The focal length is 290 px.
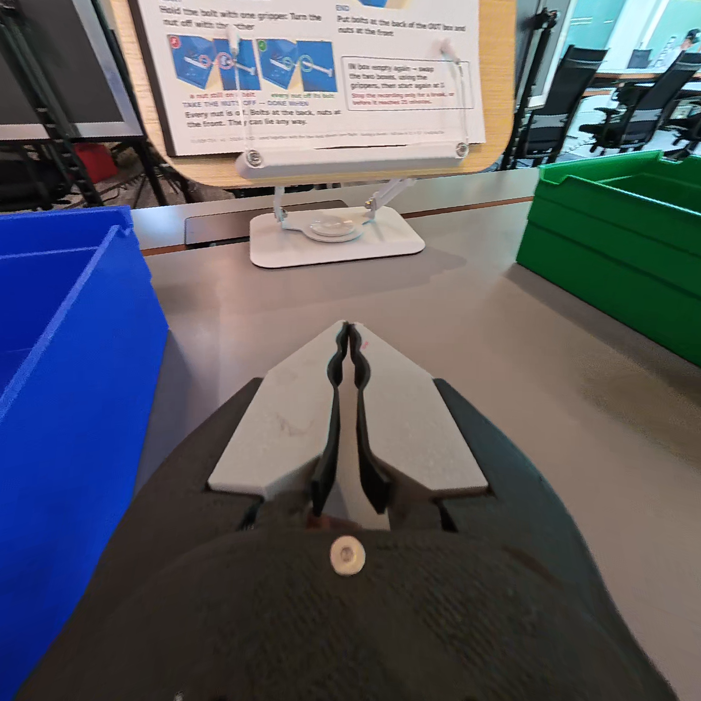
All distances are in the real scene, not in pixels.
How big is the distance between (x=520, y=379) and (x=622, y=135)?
3.995m

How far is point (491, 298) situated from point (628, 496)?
19.9 cm

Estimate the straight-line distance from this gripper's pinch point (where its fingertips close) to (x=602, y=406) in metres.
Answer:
0.204

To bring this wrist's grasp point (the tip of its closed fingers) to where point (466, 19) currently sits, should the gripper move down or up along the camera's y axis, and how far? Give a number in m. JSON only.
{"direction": "up", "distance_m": 0.286}

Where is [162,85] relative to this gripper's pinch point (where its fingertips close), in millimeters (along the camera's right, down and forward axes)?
(-142, -185, 69)

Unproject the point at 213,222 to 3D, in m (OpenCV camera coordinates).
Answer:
(-0.207, -0.194, 0.444)

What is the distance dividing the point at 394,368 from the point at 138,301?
7.72 inches

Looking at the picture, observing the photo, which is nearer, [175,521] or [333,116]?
[175,521]

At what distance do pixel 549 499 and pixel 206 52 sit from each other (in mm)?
342

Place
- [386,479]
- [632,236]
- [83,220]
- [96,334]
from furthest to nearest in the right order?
[632,236]
[83,220]
[96,334]
[386,479]

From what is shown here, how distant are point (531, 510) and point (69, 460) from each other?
15.8 cm

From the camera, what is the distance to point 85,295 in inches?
5.41

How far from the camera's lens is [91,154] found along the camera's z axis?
276.9 cm

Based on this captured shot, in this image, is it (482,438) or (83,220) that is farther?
(83,220)

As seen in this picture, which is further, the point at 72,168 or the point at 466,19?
the point at 72,168

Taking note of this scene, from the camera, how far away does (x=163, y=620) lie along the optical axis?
43 mm

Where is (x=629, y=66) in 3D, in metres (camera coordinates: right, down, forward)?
(4.309, -4.377, 4.535)

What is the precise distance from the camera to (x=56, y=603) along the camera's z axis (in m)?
0.103

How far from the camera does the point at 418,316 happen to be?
0.289 metres

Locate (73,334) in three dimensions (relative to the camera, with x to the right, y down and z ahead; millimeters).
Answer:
(-119, -7, 126)

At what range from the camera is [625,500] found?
6.69 inches

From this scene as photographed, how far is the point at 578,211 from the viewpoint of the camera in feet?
0.922

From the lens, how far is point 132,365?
0.608ft

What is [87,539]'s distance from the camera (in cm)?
12.2

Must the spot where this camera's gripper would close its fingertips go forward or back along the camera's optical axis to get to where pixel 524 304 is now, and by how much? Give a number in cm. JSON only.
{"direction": "forward", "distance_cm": 15.2}

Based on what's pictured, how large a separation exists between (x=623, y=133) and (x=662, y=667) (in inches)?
162.20

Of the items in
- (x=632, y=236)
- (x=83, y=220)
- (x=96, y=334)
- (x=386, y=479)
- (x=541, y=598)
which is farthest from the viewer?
(x=632, y=236)
